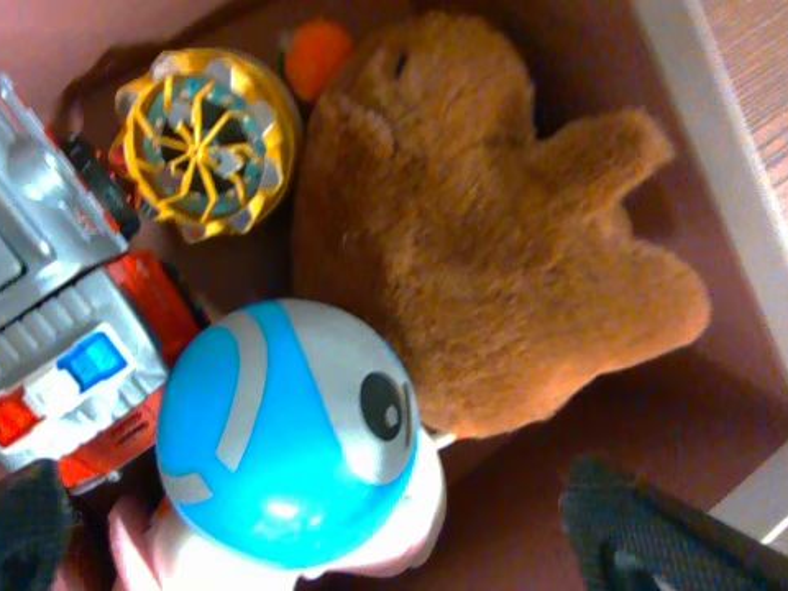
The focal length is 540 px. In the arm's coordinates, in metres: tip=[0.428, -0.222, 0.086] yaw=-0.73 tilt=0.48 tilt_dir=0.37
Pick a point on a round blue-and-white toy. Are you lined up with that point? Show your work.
Round blue-and-white toy: at (289, 427)
Going straight down, the gripper lands at: (308, 471)
Gap right in the picture ≈ -0.003 m
Gap up in the picture ≈ 0.008 m
Picture right, in the arm's axes = (cos(yaw), sin(yaw)) = (cos(-0.73), sin(-0.73)) = (0.745, -0.667)
Picture up, in the arm's axes = (-sin(yaw), cos(yaw)) = (0.667, 0.745)
Move = gap right × picture right + gap up × picture up = -0.003 × (0.745, -0.667) + 0.008 × (0.667, 0.745) = (0.003, 0.008) m
New position = tip + move = (0.428, -0.222) + (0.003, 0.008) = (0.431, -0.214) m
Length of the move = √(0.003² + 0.008²) = 0.009 m
Lined up (within 0.02 m)? 0.009 < 0.02, so yes
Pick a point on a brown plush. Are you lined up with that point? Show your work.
Brown plush: at (463, 240)
Going straight down, the gripper lands at: (308, 471)
Gap right in the picture ≈ 0.042 m
Gap up in the picture ≈ 0.047 m
Picture right, in the arm's axes = (cos(yaw), sin(yaw)) = (cos(-0.73), sin(-0.73)) = (0.745, -0.667)
Picture up, in the arm's axes = (-sin(yaw), cos(yaw)) = (0.667, 0.745)
Move = gap right × picture right + gap up × picture up = 0.042 × (0.745, -0.667) + 0.047 × (0.667, 0.745) = (0.063, 0.007) m
New position = tip + move = (0.428, -0.222) + (0.063, 0.007) = (0.491, -0.215) m
Length of the move = √(0.063² + 0.007²) = 0.063 m
Lined up (within 0.02 m)? 0.063 ≥ 0.02, so no
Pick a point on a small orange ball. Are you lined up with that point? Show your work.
Small orange ball: at (322, 41)
Going straight down, the gripper lands at: (308, 471)
Gap right in the picture ≈ 0.016 m
Gap up in the picture ≈ 0.110 m
Picture right, in the arm's axes = (cos(yaw), sin(yaw)) = (cos(-0.73), sin(-0.73)) = (0.745, -0.667)
Picture up, in the arm's axes = (-sin(yaw), cos(yaw)) = (0.667, 0.745)
Move = gap right × picture right + gap up × picture up = 0.016 × (0.745, -0.667) + 0.110 × (0.667, 0.745) = (0.085, 0.071) m
New position = tip + move = (0.428, -0.222) + (0.085, 0.071) = (0.513, -0.151) m
Length of the move = √(0.085² + 0.071²) = 0.111 m
Lined up (within 0.02 m)? 0.111 ≥ 0.02, so no
